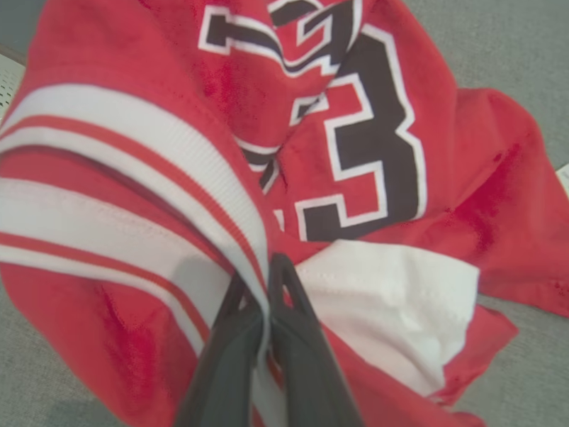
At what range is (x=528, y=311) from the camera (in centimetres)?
16.9

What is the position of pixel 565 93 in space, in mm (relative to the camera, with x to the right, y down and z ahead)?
(172, -73, 216)

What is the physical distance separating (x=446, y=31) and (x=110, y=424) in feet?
0.901

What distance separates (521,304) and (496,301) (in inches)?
0.60

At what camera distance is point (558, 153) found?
19.9 centimetres

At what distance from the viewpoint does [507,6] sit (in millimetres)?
235

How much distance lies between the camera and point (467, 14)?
22.6 centimetres

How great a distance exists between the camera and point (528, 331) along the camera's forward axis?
0.544 ft

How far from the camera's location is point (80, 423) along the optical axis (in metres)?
0.137

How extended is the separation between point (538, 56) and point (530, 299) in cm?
15.8

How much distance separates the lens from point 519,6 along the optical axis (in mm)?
238

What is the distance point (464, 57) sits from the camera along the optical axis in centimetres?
21.2

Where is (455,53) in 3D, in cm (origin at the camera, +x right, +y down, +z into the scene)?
(10.1, -9.4, 21.2)

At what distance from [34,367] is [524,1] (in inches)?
14.08

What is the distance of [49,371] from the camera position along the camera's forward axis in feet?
0.464

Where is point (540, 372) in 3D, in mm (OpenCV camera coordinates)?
(124, 76, 162)
